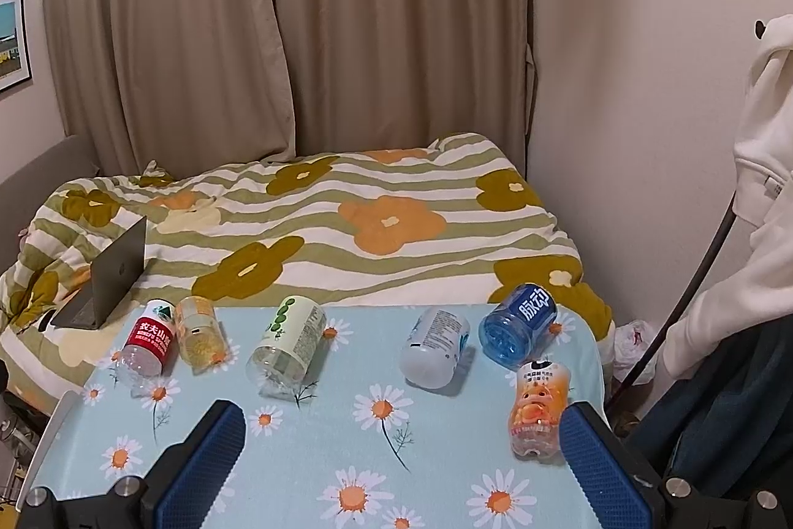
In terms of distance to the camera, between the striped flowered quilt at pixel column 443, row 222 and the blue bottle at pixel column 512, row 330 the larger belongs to the striped flowered quilt.
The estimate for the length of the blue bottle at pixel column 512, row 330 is 10 cm.
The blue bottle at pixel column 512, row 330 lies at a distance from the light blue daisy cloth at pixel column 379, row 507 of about 22 cm.
